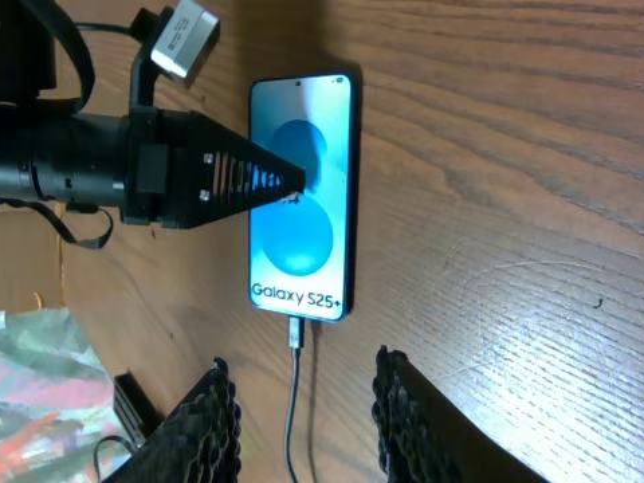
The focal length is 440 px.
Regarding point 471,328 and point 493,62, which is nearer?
point 493,62

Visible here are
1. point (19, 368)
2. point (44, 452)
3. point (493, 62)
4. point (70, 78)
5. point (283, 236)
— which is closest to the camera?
point (493, 62)

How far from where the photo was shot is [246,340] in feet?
1.252

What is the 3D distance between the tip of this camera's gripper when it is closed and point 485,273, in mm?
156

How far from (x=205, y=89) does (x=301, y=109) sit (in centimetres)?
15.2

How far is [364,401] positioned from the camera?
28.8cm

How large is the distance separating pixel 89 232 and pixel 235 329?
427 mm

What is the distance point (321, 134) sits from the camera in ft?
0.900

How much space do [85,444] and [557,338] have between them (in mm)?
1190

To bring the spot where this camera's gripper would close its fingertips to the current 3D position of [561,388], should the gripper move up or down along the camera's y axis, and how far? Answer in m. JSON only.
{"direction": "down", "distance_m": 0.032}

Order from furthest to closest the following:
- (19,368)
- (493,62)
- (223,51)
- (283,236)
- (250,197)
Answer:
(19,368) > (223,51) > (283,236) > (250,197) > (493,62)

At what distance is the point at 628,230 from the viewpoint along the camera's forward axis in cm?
17.9

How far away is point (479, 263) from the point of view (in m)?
0.224

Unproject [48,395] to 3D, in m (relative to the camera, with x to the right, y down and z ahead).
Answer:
(-0.617, 0.347, 0.937)

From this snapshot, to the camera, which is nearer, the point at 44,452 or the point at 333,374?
the point at 333,374

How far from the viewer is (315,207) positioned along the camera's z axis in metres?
0.284

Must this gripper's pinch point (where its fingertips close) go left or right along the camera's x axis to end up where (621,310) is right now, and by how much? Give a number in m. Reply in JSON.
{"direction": "right", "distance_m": 0.128}

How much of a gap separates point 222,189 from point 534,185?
0.166 metres

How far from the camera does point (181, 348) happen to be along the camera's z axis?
47.9 centimetres

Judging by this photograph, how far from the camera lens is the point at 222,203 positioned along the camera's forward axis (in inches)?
10.11

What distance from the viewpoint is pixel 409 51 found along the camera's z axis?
23.9 centimetres

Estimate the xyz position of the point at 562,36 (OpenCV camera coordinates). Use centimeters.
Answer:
(10.0, -8.6, 18.8)

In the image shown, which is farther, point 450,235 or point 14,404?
point 14,404

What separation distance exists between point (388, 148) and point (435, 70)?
0.157 feet

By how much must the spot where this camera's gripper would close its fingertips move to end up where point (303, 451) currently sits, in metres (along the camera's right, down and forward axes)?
(-0.007, 0.129, 0.244)

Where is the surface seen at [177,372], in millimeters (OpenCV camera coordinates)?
(-166, 150, 490)

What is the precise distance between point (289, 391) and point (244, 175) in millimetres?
182
